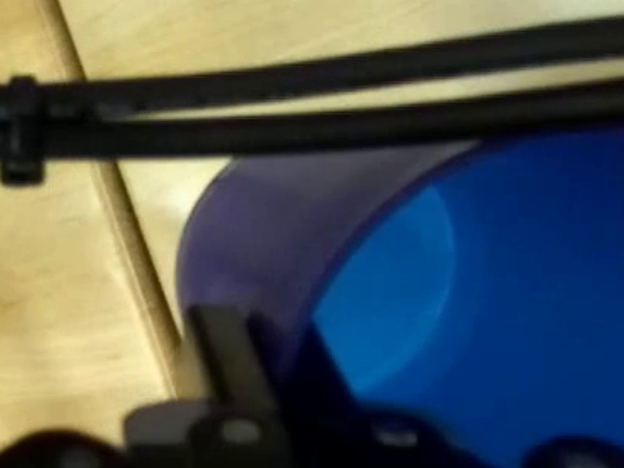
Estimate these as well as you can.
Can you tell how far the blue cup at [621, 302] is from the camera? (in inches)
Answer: about 8.1 in
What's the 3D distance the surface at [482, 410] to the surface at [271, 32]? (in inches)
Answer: about 5.9 in
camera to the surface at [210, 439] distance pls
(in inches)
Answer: about 4.9 in
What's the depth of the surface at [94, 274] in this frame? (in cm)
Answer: about 39.3 cm
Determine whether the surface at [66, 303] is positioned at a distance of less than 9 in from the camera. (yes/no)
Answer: no
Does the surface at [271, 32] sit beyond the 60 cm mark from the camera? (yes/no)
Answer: no
